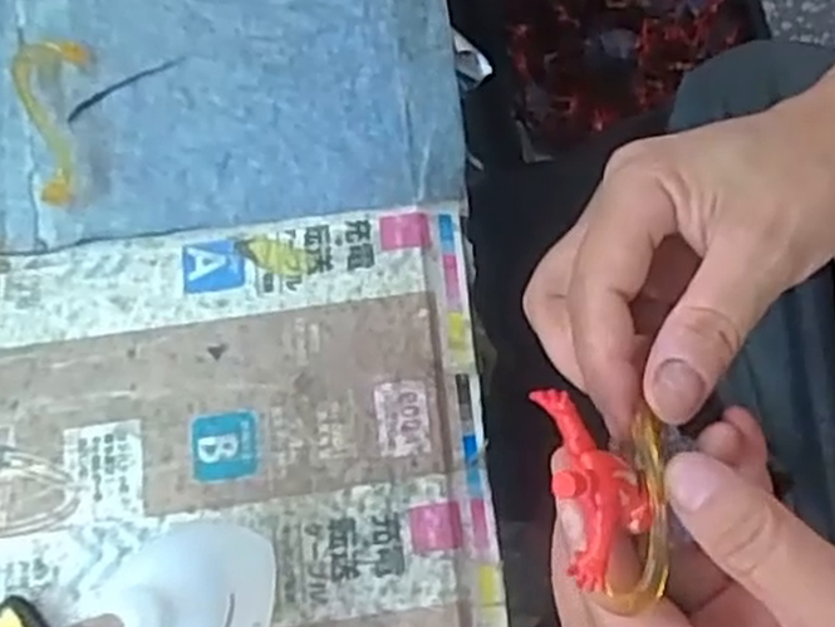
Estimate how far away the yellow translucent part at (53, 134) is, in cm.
32.5
